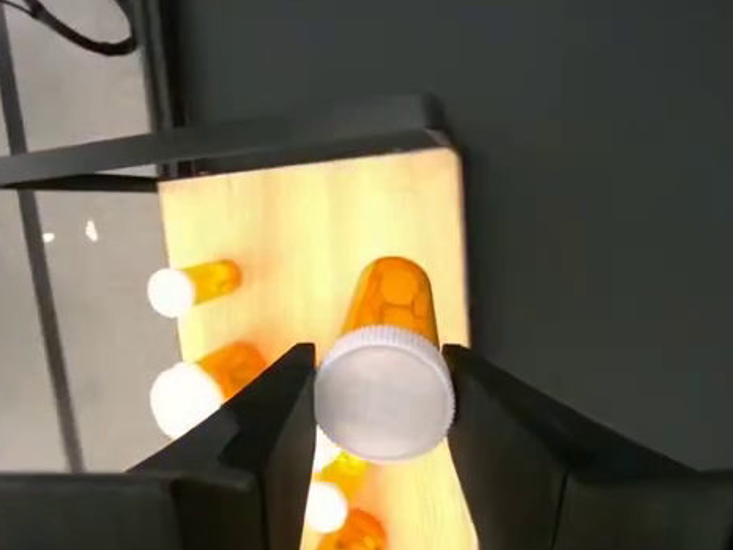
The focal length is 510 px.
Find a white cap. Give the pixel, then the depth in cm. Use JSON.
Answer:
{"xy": [383, 372], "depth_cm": 8.9}

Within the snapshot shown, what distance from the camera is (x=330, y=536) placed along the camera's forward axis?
32.1 cm

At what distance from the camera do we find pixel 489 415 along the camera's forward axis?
85 millimetres

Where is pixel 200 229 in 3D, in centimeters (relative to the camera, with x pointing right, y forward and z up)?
(-10.8, 32.7, 3.0)

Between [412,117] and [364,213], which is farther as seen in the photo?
[364,213]

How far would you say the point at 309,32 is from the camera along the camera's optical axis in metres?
0.337

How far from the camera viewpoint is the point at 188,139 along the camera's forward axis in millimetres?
172

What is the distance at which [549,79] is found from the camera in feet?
0.996

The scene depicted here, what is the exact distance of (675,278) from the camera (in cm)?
30.0

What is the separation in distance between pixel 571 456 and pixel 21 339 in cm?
191.6

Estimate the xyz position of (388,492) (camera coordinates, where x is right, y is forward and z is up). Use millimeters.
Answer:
(13, 318, -136)

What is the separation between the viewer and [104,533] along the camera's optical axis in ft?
0.116

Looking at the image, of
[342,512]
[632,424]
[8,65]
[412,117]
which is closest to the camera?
[412,117]

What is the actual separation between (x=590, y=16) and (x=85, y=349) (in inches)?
63.40

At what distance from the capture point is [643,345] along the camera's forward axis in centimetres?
30.9

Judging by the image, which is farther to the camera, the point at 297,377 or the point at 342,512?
the point at 342,512

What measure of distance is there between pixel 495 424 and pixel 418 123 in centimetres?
9.7

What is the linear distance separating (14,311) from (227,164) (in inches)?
63.23
